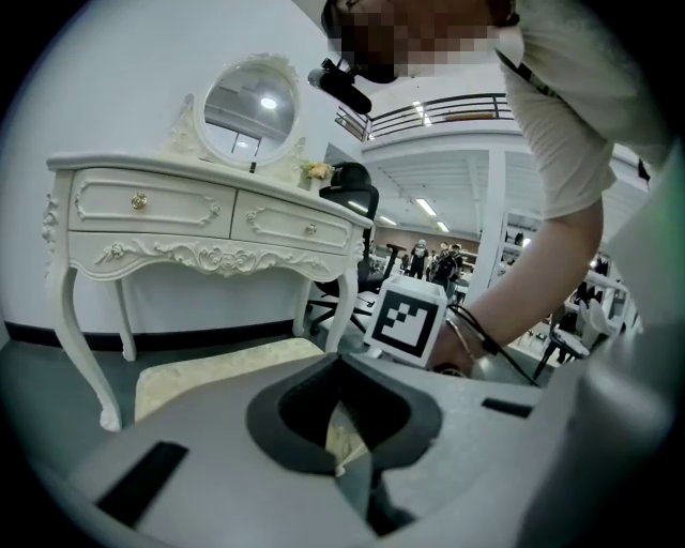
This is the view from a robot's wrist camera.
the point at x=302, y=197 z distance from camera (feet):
1.3
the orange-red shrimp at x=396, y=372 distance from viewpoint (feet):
can't see any orange-red shrimp
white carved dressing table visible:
yes
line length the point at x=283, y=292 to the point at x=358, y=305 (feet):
2.2
